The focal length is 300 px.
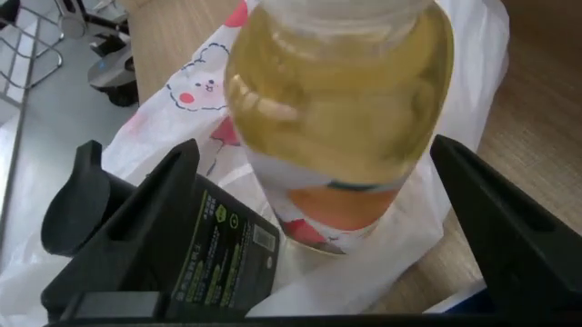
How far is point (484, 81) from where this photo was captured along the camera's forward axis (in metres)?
0.153

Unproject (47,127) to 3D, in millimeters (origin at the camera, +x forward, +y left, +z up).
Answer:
(1747, 1450, 207)

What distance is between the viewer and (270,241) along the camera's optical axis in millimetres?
187

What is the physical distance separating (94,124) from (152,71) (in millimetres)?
1510

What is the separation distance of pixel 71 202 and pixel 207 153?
154mm

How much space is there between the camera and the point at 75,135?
1.604 metres

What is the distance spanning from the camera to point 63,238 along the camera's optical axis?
9.5cm

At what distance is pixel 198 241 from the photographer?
129 mm

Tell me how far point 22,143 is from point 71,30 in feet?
2.723

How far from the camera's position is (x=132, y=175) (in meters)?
0.193

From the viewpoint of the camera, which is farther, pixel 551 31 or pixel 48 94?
pixel 48 94

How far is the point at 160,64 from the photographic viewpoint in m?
0.386

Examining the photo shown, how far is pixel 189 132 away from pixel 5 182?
6.602 feet

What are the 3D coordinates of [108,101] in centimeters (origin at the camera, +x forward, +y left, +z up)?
(166.7, 103.4, 34.6)

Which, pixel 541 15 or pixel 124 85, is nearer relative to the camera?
pixel 541 15

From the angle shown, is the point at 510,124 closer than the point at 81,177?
No

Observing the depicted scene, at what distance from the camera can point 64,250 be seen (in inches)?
3.66
